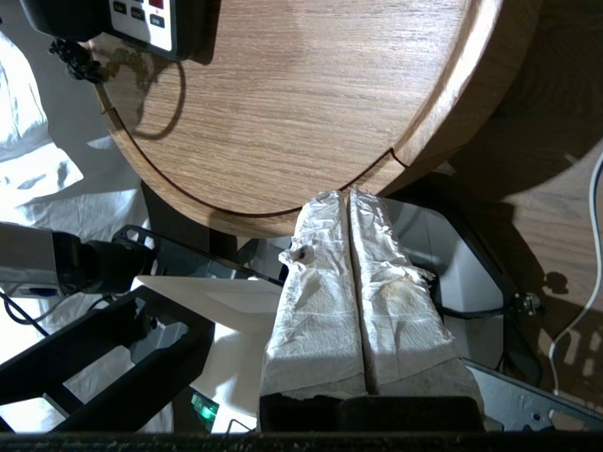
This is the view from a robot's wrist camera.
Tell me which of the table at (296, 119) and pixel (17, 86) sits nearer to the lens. The table at (296, 119).
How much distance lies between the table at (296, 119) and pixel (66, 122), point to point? Around 59.2 cm.
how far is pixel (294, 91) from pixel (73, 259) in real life Around 45.7 cm.
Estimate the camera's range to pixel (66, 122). Around 69.1 cm.
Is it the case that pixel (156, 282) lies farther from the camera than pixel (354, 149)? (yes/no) Yes.
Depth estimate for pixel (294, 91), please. Around 25.9 cm.
